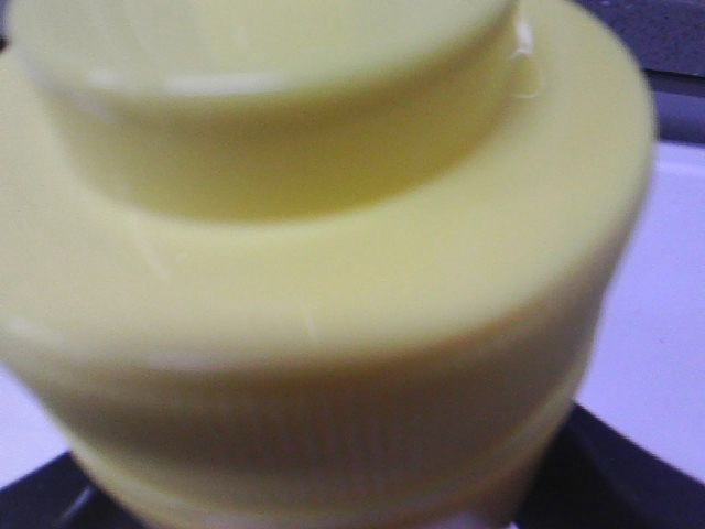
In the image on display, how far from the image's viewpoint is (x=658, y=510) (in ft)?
0.197

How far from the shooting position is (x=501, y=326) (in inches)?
7.13

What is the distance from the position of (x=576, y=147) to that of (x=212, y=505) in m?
0.211

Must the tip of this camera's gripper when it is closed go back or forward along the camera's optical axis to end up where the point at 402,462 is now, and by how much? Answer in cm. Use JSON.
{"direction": "back", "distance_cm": 2.7}

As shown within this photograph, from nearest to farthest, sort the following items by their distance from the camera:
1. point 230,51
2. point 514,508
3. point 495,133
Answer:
1. point 514,508
2. point 495,133
3. point 230,51

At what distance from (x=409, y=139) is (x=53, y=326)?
141 millimetres

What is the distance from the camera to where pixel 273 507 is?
7.9 cm

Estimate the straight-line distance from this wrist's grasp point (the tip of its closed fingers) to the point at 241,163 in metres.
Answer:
0.061

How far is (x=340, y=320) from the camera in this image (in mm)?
83

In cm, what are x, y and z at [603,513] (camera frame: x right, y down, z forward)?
(2.9, 3.0, 6.2)

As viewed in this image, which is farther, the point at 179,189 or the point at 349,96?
the point at 349,96

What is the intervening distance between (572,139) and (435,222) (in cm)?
12.7

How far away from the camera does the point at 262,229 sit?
0.343ft

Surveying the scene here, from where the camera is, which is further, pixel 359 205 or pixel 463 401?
pixel 359 205

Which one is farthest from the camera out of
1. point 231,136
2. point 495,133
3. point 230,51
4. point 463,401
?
point 230,51

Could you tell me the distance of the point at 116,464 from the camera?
68 mm

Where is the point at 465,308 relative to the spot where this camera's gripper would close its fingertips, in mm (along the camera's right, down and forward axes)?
(28, -17, 29)

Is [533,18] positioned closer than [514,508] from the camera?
No

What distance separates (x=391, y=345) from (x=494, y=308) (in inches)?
4.17

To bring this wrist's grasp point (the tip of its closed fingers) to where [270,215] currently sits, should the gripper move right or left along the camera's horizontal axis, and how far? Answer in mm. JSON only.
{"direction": "left", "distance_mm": 19}

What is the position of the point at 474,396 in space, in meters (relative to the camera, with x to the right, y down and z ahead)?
(0.021, 0.024, 0.091)

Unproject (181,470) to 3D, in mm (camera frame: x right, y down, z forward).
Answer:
(-23, 29, 73)

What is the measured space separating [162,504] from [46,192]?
164mm

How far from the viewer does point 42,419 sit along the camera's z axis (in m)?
0.229

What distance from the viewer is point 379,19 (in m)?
0.250

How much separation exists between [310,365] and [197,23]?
0.649 ft

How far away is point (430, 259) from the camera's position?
11.6cm
